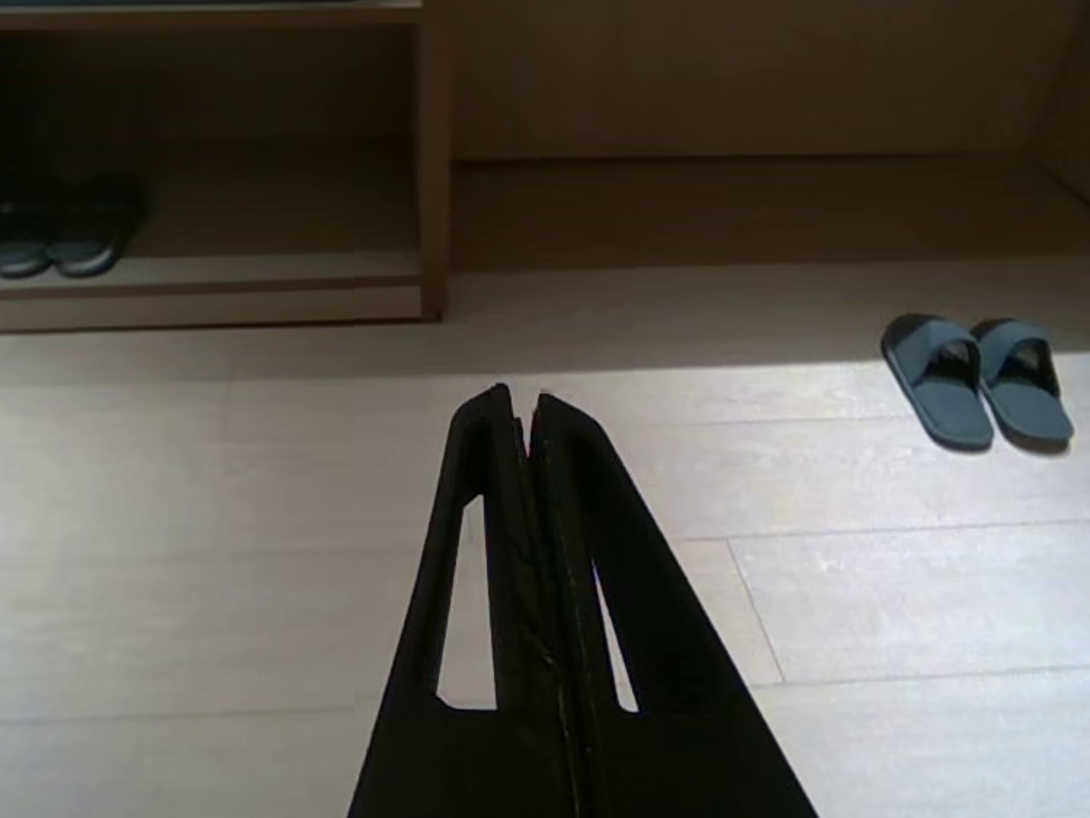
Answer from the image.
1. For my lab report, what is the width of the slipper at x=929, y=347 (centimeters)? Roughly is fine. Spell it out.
eleven centimetres
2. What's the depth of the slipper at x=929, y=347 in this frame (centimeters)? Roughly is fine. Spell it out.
one hundred twenty-three centimetres
